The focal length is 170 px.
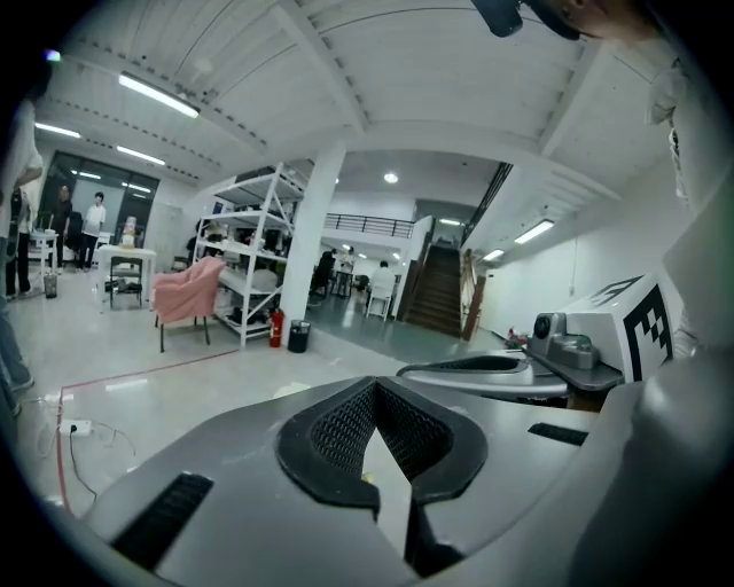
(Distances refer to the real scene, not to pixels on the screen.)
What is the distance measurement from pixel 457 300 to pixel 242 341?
4.064 meters

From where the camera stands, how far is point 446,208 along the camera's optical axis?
21.391 ft

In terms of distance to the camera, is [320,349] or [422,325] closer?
[320,349]

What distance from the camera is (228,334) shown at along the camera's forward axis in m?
1.658

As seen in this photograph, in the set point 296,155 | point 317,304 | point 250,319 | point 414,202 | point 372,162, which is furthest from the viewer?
point 414,202

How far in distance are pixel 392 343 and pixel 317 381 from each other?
999mm

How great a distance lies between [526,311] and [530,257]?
1.259 metres

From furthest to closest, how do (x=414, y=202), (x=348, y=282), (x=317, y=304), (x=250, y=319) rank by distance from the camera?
(x=414, y=202)
(x=348, y=282)
(x=317, y=304)
(x=250, y=319)

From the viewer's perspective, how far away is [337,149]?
175.5cm

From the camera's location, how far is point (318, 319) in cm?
229.2

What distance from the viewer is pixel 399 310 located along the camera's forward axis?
3.317m

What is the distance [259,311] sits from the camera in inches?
76.43

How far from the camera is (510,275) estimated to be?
3809 mm

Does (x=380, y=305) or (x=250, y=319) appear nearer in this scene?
(x=250, y=319)

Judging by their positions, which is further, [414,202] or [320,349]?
[414,202]

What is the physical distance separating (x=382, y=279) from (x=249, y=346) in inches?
87.83

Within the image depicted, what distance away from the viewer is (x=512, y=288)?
3635 mm

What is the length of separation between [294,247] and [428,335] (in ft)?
7.760

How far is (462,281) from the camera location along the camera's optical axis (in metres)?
4.391

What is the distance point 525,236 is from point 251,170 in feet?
17.631

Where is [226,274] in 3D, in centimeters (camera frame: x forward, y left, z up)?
(194.1, 194.4, 25.0)

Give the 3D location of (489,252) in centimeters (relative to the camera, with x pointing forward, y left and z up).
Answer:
(467.0, -365.5, 124.5)

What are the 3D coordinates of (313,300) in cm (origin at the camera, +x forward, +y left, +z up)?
(326.7, 110.4, -15.4)
